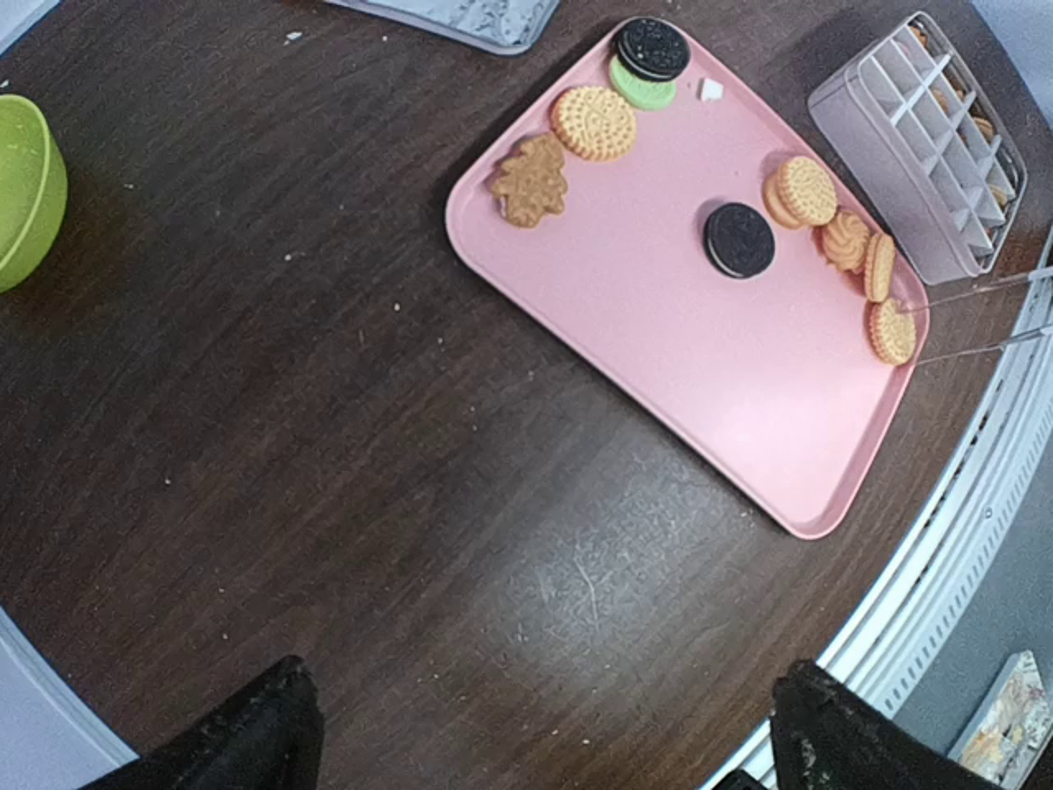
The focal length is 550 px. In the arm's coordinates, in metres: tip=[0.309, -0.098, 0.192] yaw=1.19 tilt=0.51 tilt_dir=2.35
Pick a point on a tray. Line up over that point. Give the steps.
Tray: pixel (759, 369)
Going straight down, the gripper lands at: (465, 531)
Error right in the picture ≈ 0.173 m
Error up in the picture ≈ 0.088 m
Picture right, in the arm's axes = (cos(yaw), sin(yaw)) = (cos(1.19), sin(1.19)) = (0.372, 0.928)
Picture up, in the arm's axes = (-sin(yaw), cos(yaw)) = (-0.928, 0.372)
Move = error right × picture right + error up × picture up = 0.173 × (0.372, 0.928) + 0.088 × (-0.928, 0.372) = (-0.017, 0.193) m
Target = tip + move = (0.309, -0.098) + (-0.017, 0.193) = (0.292, 0.095) m
Length of the move = √((-0.017)² + 0.193²) = 0.194 m
Lined up to begin with (within 0.02 m)? 0.194 ≥ 0.02, so no
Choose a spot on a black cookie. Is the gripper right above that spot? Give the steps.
Black cookie: pixel (736, 237)
Going straight down, the gripper lands at: (465, 531)
Error right in the picture ≈ 0.151 m
Error up in the picture ≈ 0.163 m
Picture right, in the arm's axes = (cos(yaw), sin(yaw)) = (cos(1.19), sin(1.19)) = (0.372, 0.928)
Picture up, in the arm's axes = (-sin(yaw), cos(yaw)) = (-0.928, 0.372)
Move = error right × picture right + error up × picture up = 0.151 × (0.372, 0.928) + 0.163 × (-0.928, 0.372) = (-0.095, 0.201) m
Target = tip + move = (0.309, -0.098) + (-0.095, 0.201) = (0.214, 0.103) m
Length of the move = √((-0.095)² + 0.201²) = 0.222 m
Lined up (within 0.02 m)? 0.222 ≥ 0.02, so no
